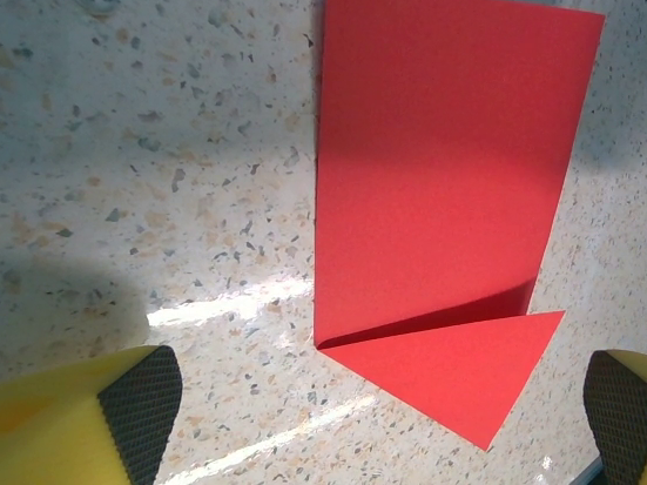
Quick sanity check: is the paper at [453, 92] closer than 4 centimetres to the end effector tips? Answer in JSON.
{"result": false}

